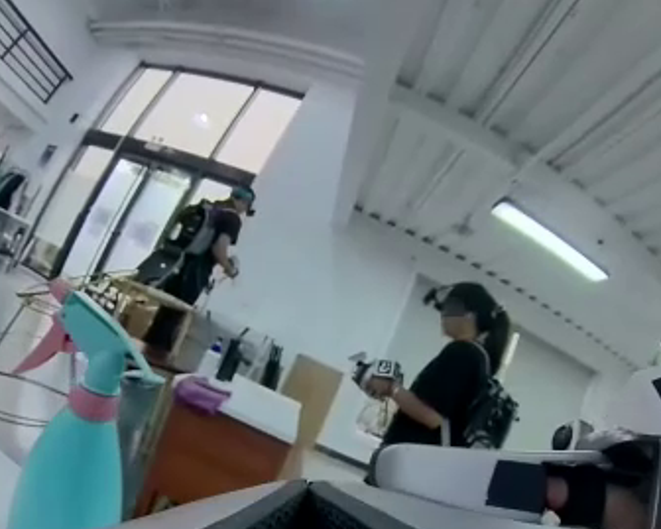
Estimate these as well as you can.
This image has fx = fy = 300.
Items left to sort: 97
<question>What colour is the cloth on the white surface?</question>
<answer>The cloth is purple.</answer>
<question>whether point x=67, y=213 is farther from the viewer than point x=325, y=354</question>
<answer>Yes</answer>
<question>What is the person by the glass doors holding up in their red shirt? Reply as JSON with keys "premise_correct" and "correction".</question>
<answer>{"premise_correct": false, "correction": "The person by the glass doors is wearing a dark shirt, not a red one."}</answer>
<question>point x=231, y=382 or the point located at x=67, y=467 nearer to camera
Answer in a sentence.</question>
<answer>Pretty sure it's the point located at x=67, y=467.</answer>
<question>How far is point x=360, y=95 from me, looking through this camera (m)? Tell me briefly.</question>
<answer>1.97 meters or so.</answer>
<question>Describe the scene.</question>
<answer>This is a tilted view of a bright indoor space with white walls, a high ribbed ceiling and tall glass doors. Two people in dark clothes with backpacks and headgear are standing in the room, one near the doors and one closer on the right. A bottle with a trigger top stands in the left foreground, near a table or cabinet with items on it.</answer>
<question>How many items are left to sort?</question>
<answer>97 items.</answer>
